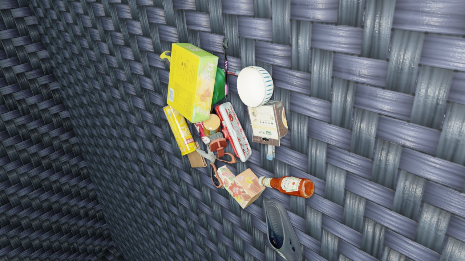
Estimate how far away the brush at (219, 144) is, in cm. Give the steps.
Edges: (218, 131), (218, 157)
Physical span across the view ≈ 9.0 cm
Span in pixels = 157 - 131 = 26 px
Focal length ≈ 330 px
Depth = focal length · physical span / span in pixels = 330 · 9.0 / 26 = 114.2 cm
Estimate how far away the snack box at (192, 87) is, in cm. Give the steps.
Edges: (196, 46), (185, 118)
Physical span across the view ≈ 22.6 cm
Span in pixels = √((196 - 185)² + (118 - 46)²) = 73 px
Depth = focal length · physical span / span in pixels = 330 · 22.6 / 73 = 102.2 cm
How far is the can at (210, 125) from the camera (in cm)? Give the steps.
Edges: (211, 113), (211, 134)
Physical span across the view ≈ 7.4 cm
Span in pixels = 134 - 113 = 21 px
Depth = focal length · physical span / span in pixels = 330 · 7.4 / 21 = 116.3 cm
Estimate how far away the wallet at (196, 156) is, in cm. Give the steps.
Edges: (195, 141), (205, 167)
Physical span across the view ≈ 11.8 cm
Span in pixels = √((205 - 195)² + (167 - 141)²) = 28 px
Depth = focal length · physical span / span in pixels = 330 · 11.8 / 28 = 139.1 cm
